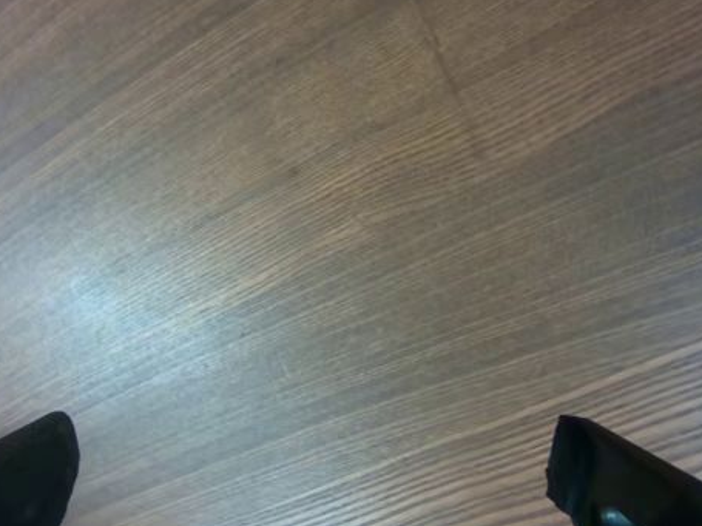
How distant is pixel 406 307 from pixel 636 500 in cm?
20.4

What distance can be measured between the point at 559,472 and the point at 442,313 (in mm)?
180

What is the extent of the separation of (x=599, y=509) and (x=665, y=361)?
20.7 cm

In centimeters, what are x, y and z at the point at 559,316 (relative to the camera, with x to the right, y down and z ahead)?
(10.7, 2.8, 26.5)

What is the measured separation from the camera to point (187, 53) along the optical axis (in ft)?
0.951

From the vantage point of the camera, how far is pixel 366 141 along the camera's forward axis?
27.5 cm

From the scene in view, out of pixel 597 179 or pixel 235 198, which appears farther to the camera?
pixel 235 198

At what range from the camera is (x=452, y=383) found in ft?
0.909

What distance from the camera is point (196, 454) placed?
0.310 m

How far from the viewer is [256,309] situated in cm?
29.5

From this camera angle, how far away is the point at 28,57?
1.017ft

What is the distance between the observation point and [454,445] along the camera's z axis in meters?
0.280

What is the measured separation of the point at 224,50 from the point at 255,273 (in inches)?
5.20

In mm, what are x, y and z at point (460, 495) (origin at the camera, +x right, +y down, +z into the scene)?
(60, 129, 282)

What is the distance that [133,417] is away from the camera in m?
0.316

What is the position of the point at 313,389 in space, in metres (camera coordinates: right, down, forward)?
(-0.022, 0.074, 0.292)

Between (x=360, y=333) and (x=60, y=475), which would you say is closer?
(x=60, y=475)

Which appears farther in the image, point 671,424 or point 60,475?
point 671,424

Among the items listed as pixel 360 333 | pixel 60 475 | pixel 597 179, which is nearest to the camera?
pixel 60 475

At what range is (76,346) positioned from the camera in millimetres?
320

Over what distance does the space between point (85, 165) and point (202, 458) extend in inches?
7.89

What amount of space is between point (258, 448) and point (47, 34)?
0.967 ft

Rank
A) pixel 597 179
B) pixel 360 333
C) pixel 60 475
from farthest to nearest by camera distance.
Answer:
pixel 360 333
pixel 597 179
pixel 60 475
